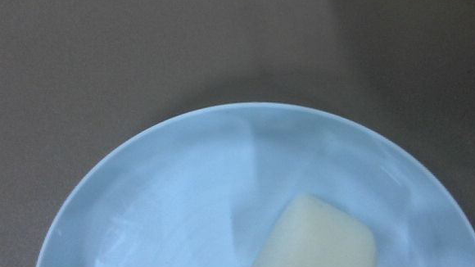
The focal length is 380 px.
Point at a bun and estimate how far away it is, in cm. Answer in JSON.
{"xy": [315, 242], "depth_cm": 13.9}
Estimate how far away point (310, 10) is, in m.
0.162
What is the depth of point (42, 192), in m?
0.171
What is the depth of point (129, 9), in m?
0.165
